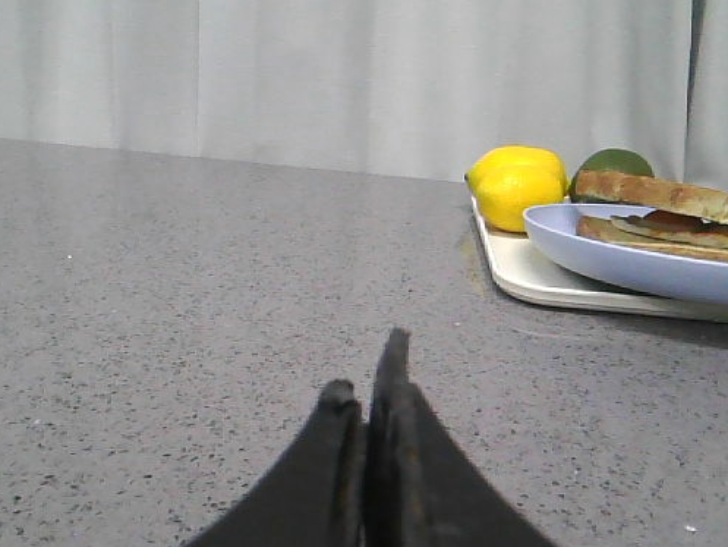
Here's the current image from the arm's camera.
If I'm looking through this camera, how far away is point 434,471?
~89 mm.
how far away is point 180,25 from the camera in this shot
~740 mm.
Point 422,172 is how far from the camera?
~787 mm.
